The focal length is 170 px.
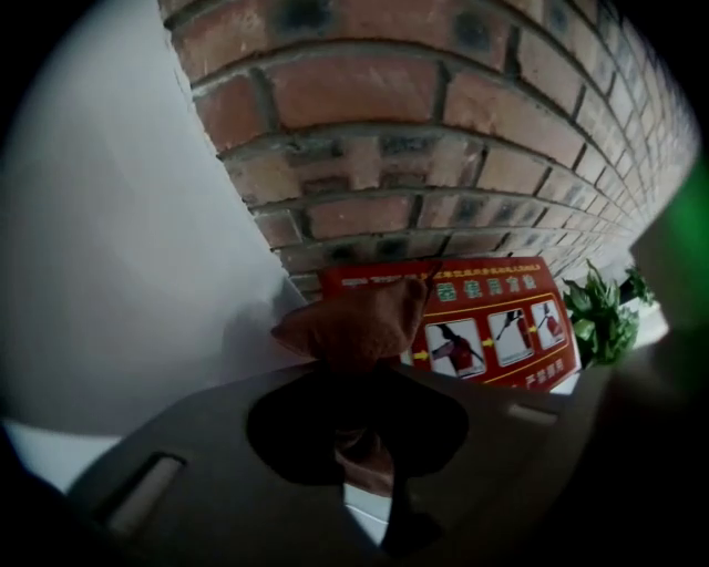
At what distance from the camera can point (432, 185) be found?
145 mm

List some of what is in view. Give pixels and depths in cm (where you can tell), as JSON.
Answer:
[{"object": "white wall panel", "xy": [121, 244]}, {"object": "red fire extinguisher box", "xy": [487, 322], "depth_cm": 16.0}, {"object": "green plant", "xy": [604, 315]}, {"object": "brown cloth", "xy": [358, 322]}, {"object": "brick wall", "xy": [466, 121]}]

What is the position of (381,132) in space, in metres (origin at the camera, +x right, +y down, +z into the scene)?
(0.020, -0.113, 0.102)

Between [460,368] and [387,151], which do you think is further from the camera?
[460,368]

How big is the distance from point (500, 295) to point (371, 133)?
226 mm

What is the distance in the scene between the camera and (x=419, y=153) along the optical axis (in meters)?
0.118

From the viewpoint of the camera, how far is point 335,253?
220mm

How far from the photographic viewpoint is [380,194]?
0.498 ft

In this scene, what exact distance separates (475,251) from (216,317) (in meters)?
0.353

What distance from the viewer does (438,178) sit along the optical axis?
0.139 meters

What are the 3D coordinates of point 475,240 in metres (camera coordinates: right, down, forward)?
(0.189, -0.063, 0.226)

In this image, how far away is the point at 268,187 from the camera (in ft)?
0.422

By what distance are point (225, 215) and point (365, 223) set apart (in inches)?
5.43

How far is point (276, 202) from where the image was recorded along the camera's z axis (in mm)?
143

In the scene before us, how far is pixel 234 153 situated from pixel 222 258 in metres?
0.085

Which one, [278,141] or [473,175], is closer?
[278,141]

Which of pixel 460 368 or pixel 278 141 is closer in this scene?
pixel 278 141

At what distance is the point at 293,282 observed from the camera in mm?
265
